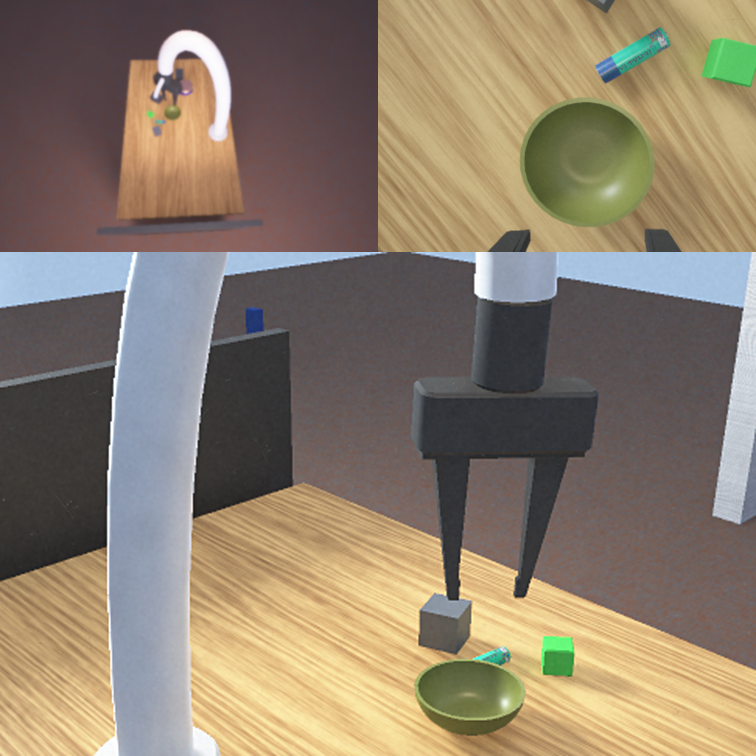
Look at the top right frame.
**Question:** Are you pointing at the bowl closely enough that the miss is under 3 centimetres? Format: JSON
**Answer:** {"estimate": true}

**Question:** Determine the displacement, expressed in the gripper frame, that brings the fingertips to the cube seen at <731, 62>. I need it in centimetres. Format: JSON Use signs: + is left and up and forward.
**Answer:** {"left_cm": -8.2, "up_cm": 6.3, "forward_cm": 8.0}

**Question:** I need the approach-axis distance from the fingertips to the battery. I need it in centimetres. Format: JSON
**Answer:** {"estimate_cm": 9.3}

